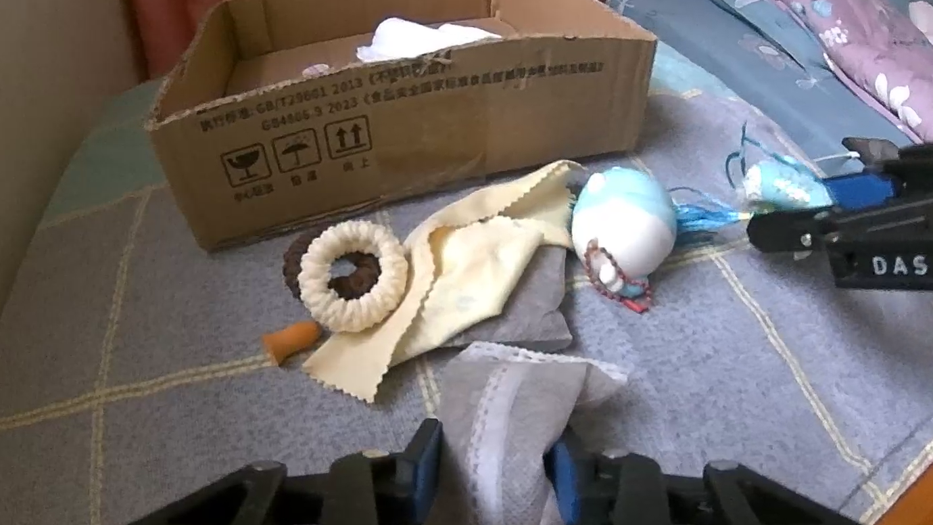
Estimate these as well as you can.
### From where this photo was taken, how far away is the cream cloth at <470, 252>? No need to be exact. Use a full sentence.
From the viewpoint of this photo, the cream cloth at <470, 252> is 0.20 metres away.

### Grasp planning: width of the pale egg-shaped plush? No need to be exact. Tell me briefly.
In reality, the pale egg-shaped plush is 0.05 metres wide.

### how far is it the white cloth at <399, 38> to the cream cloth at <470, 252>
No need to be exact. Use a full sentence.
The white cloth at <399, 38> and the cream cloth at <470, 252> sit about 0.23 metres from each other.

### the white cloth at <399, 38> vs the cardboard box, which is further away
Use a full sentence.
Of the white cloth at <399, 38> and the cardboard box, the more remote from the camera is the white cloth.

